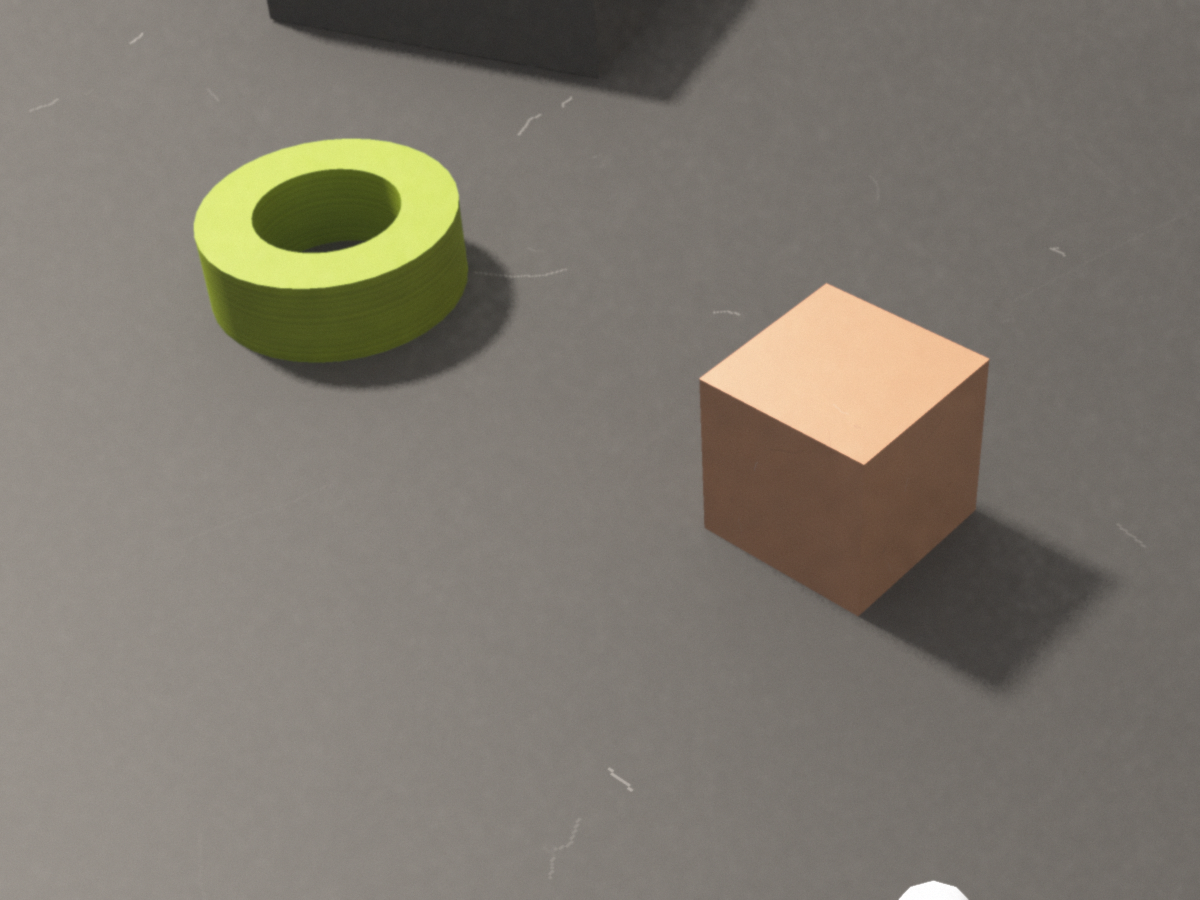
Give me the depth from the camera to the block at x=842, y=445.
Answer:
around 0.316 metres
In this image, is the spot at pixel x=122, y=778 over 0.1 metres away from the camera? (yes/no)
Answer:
yes
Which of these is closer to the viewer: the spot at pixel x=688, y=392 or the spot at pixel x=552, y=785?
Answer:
the spot at pixel x=552, y=785
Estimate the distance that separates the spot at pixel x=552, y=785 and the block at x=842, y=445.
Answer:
around 0.073 metres
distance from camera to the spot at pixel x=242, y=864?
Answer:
around 0.303 metres
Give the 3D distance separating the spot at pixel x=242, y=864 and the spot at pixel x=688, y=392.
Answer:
around 0.134 metres
